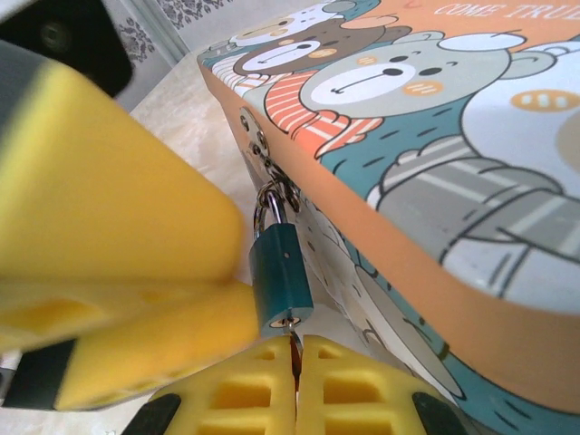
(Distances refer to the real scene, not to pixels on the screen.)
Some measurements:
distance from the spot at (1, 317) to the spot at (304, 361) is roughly 0.053 m
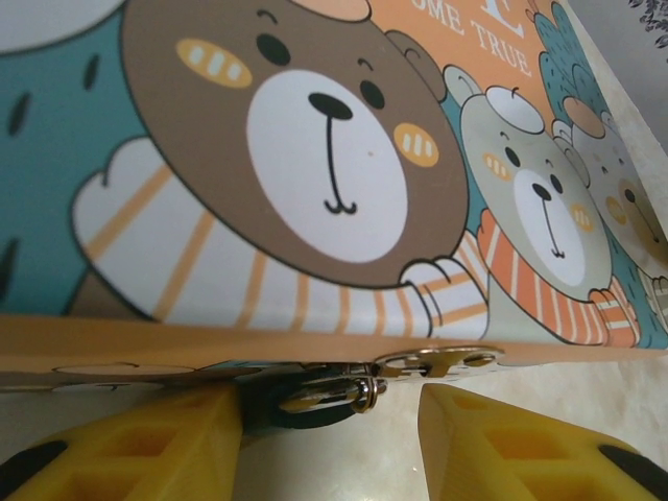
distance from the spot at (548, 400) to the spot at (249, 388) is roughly 0.142 m
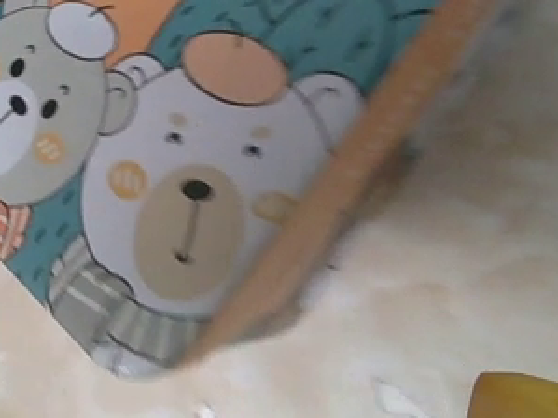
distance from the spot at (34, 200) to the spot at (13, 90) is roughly 0.025 m
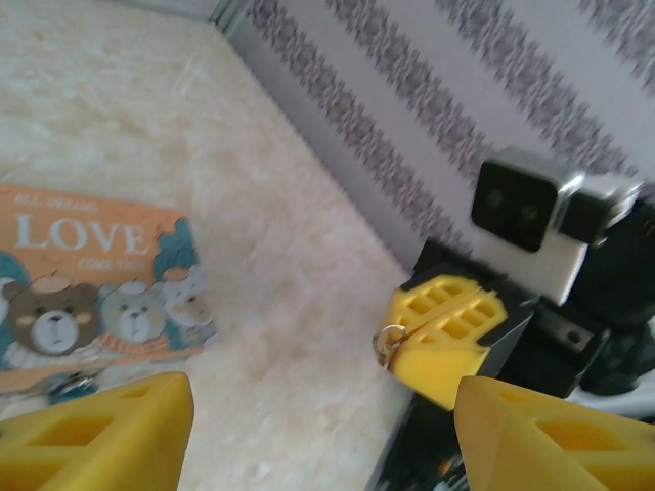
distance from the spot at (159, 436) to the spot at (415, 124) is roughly 0.719 m
